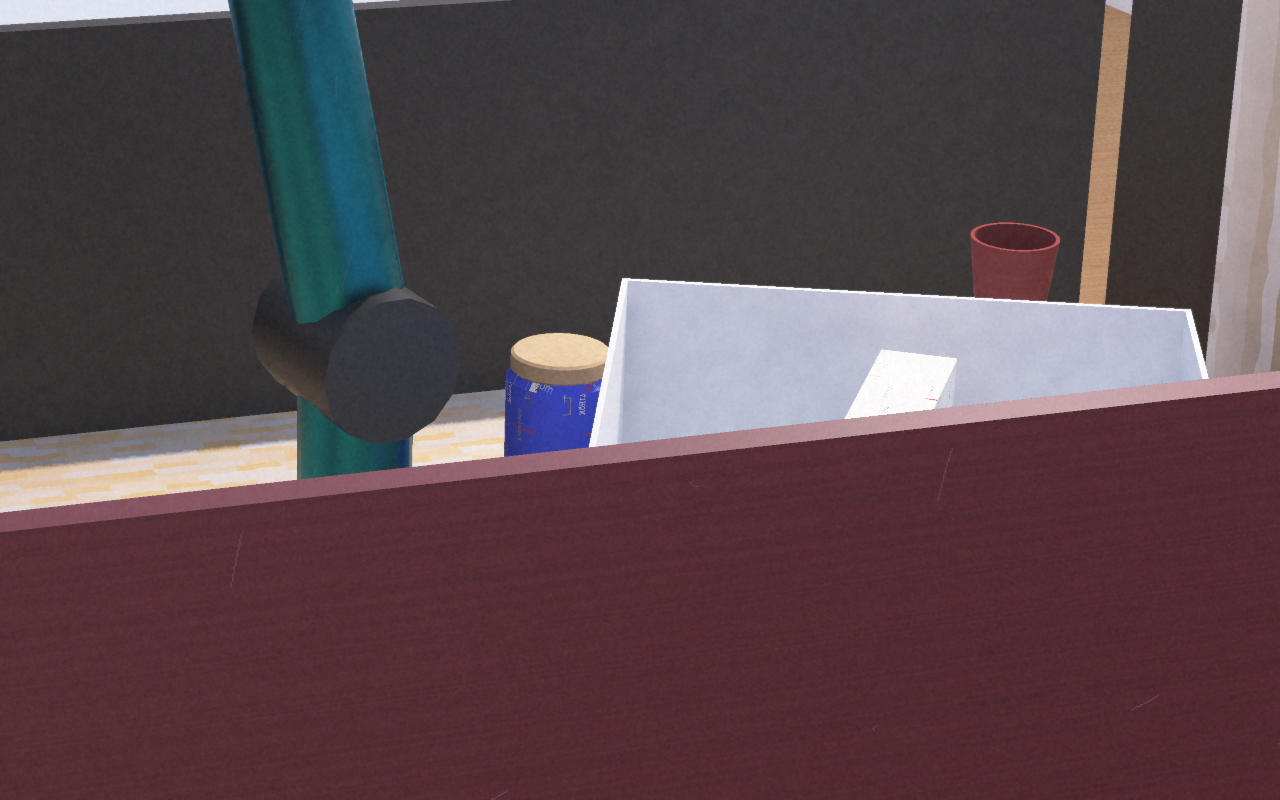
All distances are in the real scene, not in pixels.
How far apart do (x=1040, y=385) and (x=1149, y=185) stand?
91.43 inches

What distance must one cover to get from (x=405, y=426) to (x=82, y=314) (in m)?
0.384

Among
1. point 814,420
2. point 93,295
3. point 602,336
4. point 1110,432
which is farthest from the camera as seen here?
point 602,336

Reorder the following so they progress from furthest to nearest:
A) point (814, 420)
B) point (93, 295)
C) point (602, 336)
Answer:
point (602, 336) → point (93, 295) → point (814, 420)

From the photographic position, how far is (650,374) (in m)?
2.464

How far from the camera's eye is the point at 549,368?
246.7cm

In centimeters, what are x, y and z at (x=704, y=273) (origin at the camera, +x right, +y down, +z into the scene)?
(5.4, -10.5, 286.9)

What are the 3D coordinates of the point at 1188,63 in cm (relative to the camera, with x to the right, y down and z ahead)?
(72.8, -44.6, 458.6)

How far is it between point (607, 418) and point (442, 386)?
19.5cm

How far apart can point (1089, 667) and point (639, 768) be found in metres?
0.229

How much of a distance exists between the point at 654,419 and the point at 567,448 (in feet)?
0.218

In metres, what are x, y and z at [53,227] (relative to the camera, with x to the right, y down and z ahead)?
(-0.449, -0.132, 2.648)

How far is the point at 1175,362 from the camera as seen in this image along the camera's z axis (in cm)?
243.7

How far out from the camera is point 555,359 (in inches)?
97.65

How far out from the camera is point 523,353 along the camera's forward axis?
2489mm

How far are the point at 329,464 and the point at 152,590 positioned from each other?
38.98 inches

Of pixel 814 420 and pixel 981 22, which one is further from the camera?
pixel 981 22

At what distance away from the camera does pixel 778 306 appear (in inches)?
96.04

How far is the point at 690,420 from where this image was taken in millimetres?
2475

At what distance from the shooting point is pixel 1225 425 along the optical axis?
1620 mm

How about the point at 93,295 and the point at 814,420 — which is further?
the point at 93,295

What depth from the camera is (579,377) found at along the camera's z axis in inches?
97.29

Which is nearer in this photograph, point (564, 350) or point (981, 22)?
point (564, 350)
